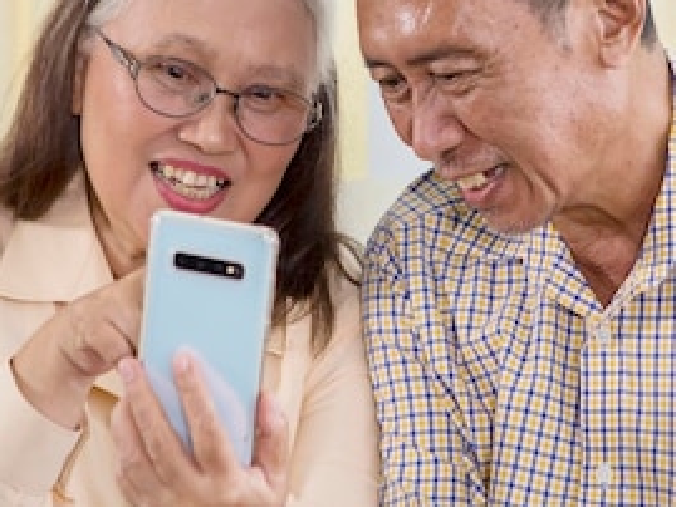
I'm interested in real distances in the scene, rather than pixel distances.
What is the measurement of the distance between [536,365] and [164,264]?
45 cm

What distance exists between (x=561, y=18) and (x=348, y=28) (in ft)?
5.83

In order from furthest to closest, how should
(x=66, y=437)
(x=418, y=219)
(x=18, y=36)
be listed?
(x=18, y=36)
(x=418, y=219)
(x=66, y=437)

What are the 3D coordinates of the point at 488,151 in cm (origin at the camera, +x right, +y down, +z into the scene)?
(13, -9, 156)

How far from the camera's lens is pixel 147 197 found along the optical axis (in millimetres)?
1680

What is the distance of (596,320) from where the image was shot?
1640 millimetres

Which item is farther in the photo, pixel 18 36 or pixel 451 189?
pixel 18 36

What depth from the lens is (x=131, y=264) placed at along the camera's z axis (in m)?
1.77

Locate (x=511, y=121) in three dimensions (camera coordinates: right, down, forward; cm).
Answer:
(15, -12, 155)

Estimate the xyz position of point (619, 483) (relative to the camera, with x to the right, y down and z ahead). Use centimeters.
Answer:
(26, 21, 162)

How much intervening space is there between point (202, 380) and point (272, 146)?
1.34ft

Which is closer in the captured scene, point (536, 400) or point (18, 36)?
point (536, 400)

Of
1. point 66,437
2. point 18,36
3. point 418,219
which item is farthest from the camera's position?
point 18,36

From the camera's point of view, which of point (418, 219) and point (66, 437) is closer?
point (66, 437)

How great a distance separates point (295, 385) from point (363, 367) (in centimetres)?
9

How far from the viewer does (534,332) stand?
1.68 meters

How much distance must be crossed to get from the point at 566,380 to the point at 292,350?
27cm

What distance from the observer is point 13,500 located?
1457 millimetres

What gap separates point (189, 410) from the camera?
1.33 m

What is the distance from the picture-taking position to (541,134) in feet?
5.12

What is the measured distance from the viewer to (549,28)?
5.10 feet

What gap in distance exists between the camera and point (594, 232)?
5.56ft

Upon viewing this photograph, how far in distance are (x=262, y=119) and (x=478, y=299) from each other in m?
0.27
